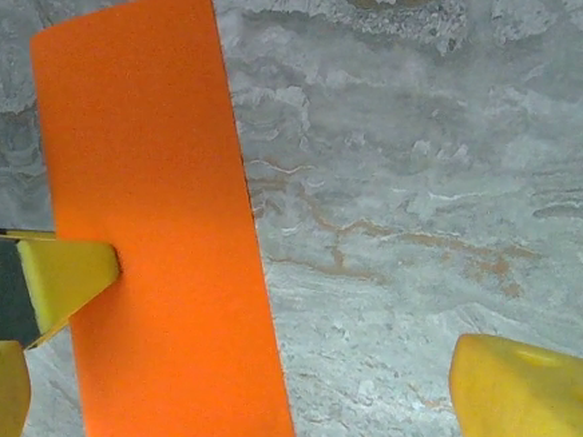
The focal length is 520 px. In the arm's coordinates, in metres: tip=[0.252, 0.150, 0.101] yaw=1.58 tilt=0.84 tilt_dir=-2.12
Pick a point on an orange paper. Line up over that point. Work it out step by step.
Orange paper: pixel (183, 392)
Spot straight below the gripper: (436, 272)
Error right in the image ≈ -0.097 m
Error up in the image ≈ -0.060 m
Image right, in the arm's axes = (cos(yaw), sin(yaw)) = (cos(1.58), sin(1.58)) = (-0.009, 1.000)
Image up, in the arm's axes = (-sin(yaw), cos(yaw)) = (-1.000, -0.009)
Move = error right × image right + error up × image up = -0.097 × (-0.009, 1.000) + (-0.060) × (-1.000, -0.009) = (0.061, -0.096) m
Target = tip + move = (0.252, 0.150) + (0.061, -0.096) = (0.313, 0.054) m
Length of the move = √(0.061² + (-0.096)²) = 0.114 m
Lined up before moving (within 0.02 m)? 0.114 ≥ 0.02, so no
